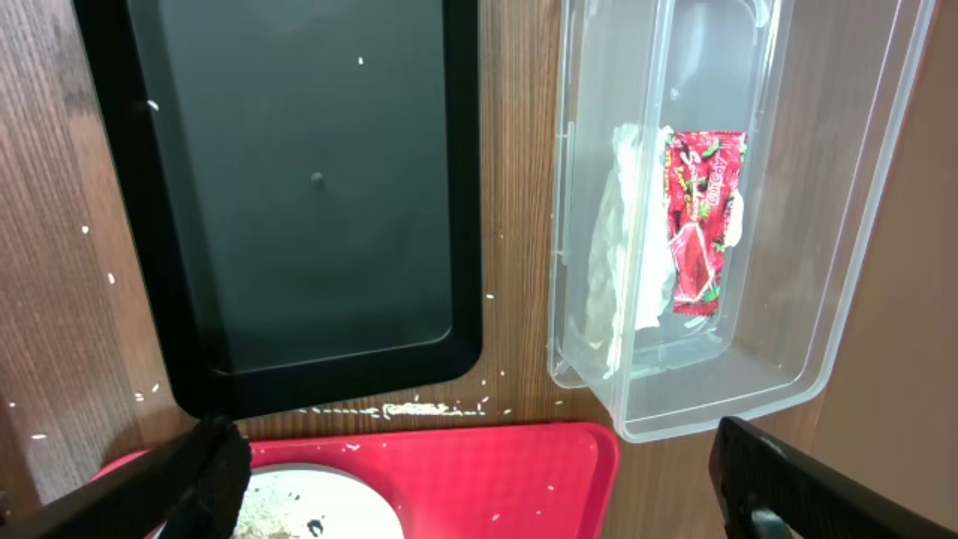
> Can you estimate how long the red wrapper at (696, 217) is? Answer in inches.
5.1
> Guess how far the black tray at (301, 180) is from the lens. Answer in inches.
11.6
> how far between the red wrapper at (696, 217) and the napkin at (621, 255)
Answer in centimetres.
8.9
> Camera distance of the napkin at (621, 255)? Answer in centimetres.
29.4
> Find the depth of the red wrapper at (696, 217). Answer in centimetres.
34.4
